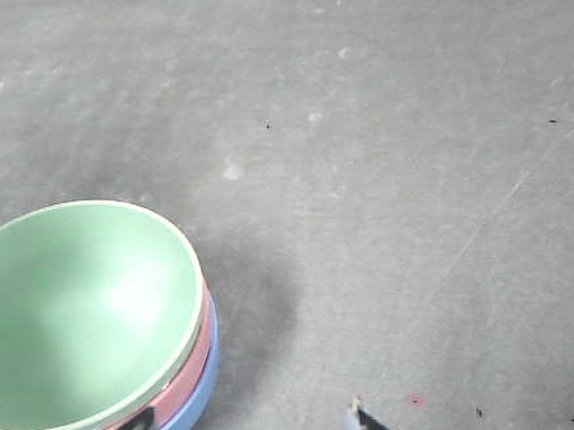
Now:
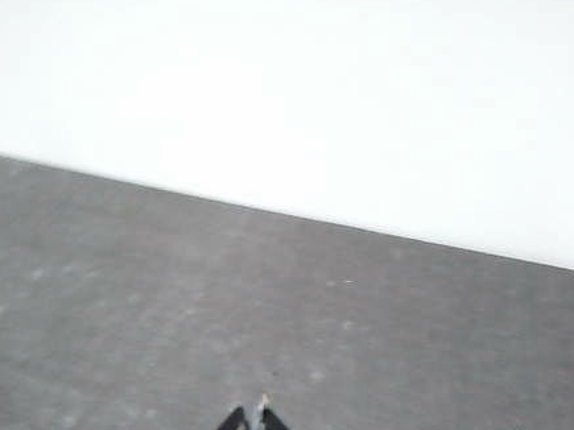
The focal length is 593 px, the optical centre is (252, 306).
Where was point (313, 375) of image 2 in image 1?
[311, 117]
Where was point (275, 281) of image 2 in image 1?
[255, 26]
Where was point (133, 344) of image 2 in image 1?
[113, 133]
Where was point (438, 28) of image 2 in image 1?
out of view
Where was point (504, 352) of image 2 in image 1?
[531, 36]
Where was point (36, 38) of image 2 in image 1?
out of view
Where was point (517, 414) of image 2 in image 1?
[549, 101]
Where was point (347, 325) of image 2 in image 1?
[343, 52]
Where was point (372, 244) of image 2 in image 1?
out of view
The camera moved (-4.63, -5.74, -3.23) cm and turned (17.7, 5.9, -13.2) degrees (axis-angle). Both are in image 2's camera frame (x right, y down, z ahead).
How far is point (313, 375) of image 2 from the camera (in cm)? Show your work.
Match in image 1: (311, 117)
Lens distortion: small
Without the rotation = (311, 117) rotated by (-17.7, -5.9, 13.2) degrees = (267, 316)
Parallax in y = 316 - 375 = -59 px
Pixels from centre = 316 - 306 = 10 px
Depth = (focal length × move down - pixels from centre × move ahead) / parallax = (593 × (-5.74) - 10 × (-3.23)) / (-59) = (-3403.82 - (-32.3)) / (-59) = -3371.52 / (-59) = 57.1 cm
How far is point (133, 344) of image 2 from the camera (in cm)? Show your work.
Match in image 1: (113, 133)
Lens distortion: small
Without the rotation = (113, 133) rotated by (-17.7, -5.9, 13.2) degrees = (77, 284)
Parallax in y = 284 - 344 = -60 px
Pixels from centre = 284 - 306 = -22 px
Depth = (focal length × move down - pixels from centre × move ahead) / parallax = (593 × (-5.74) - (-22) × (-3.23)) / (-60) = (-3403.82 - 71.06) / (-60) = -3474.88 / (-60) = 57.9 cm
